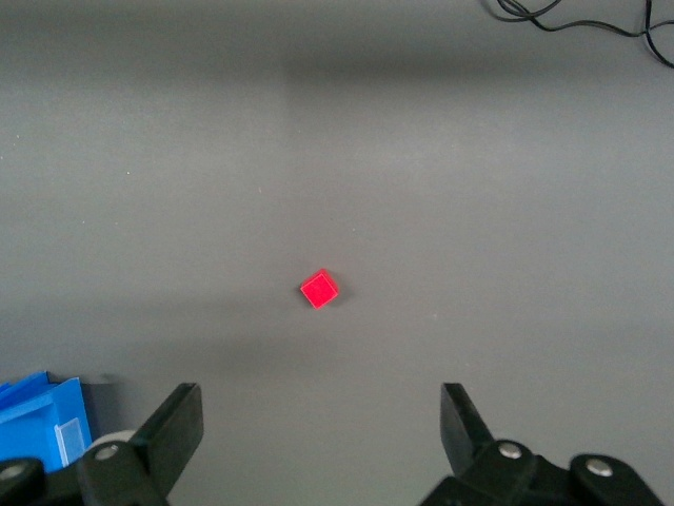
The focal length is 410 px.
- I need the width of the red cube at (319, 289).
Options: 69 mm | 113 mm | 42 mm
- 42 mm
